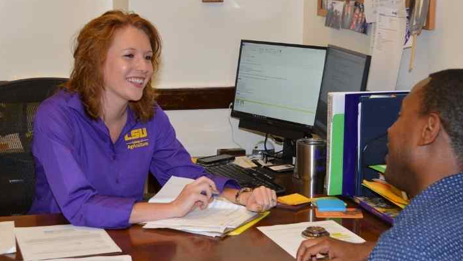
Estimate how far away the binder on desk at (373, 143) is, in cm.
225.2
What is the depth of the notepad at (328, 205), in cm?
216.6
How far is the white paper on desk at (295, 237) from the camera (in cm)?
191.3
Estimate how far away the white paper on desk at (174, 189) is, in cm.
217.6
